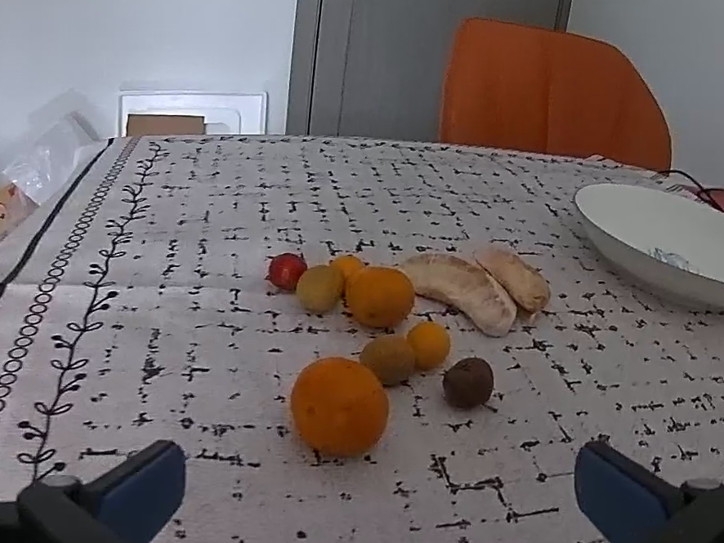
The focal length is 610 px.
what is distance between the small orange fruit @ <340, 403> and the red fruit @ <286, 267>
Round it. Around 14 cm
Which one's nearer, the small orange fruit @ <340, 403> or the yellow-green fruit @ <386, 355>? The small orange fruit
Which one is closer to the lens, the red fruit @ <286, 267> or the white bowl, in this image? The red fruit
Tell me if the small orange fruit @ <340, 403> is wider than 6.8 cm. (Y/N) N
